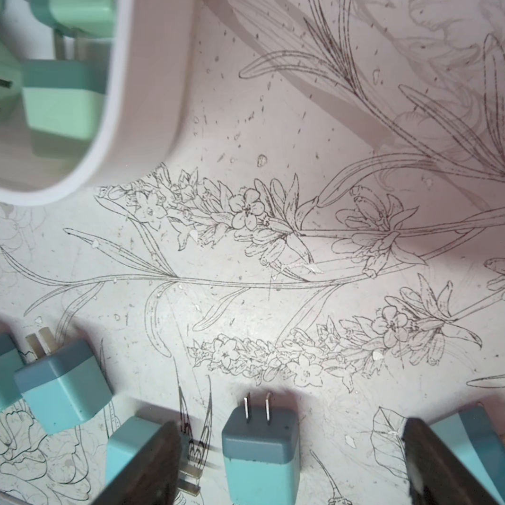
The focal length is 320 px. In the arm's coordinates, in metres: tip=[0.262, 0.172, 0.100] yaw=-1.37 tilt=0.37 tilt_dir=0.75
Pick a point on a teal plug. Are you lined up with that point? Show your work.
Teal plug: pixel (260, 436)
Going straight down, the gripper lands at: (327, 327)
Gap right in the image ~ -0.035 m
Gap up in the image ~ -0.054 m
Image right, in the arm's axes = (cos(yaw), sin(yaw)) = (cos(-1.37), sin(-1.37)) = (0.199, -0.980)
Image up, in the arm's axes = (-sin(yaw), cos(yaw)) = (0.980, 0.199)
Move = gap right * image right + gap up * image up = -0.035 * (0.199, -0.980) + (-0.054) * (0.980, 0.199) = (-0.060, 0.024) m
Target = tip + move = (0.262, 0.172) + (-0.060, 0.024) = (0.202, 0.196) m
Length of the move = sqrt((-0.060)**2 + 0.024**2) = 0.065 m
Lined up (within 0.02 m)? 0.065 >= 0.02, so no
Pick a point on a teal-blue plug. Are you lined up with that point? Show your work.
Teal-blue plug: pixel (65, 390)
Going straight down, the gripper lands at: (327, 327)
Gap right in the image ~ -0.158 m
Gap up in the image ~ -0.041 m
Image right, in the arm's axes = (cos(yaw), sin(yaw)) = (cos(-1.37), sin(-1.37)) = (0.199, -0.980)
Image up, in the arm's axes = (-sin(yaw), cos(yaw)) = (0.980, 0.199)
Move = gap right * image right + gap up * image up = -0.158 * (0.199, -0.980) + (-0.041) * (0.980, 0.199) = (-0.072, 0.147) m
Target = tip + move = (0.262, 0.172) + (-0.072, 0.147) = (0.190, 0.319) m
Length of the move = sqrt((-0.072)**2 + 0.147**2) = 0.164 m
Lined up (within 0.02 m)? 0.164 >= 0.02, so no
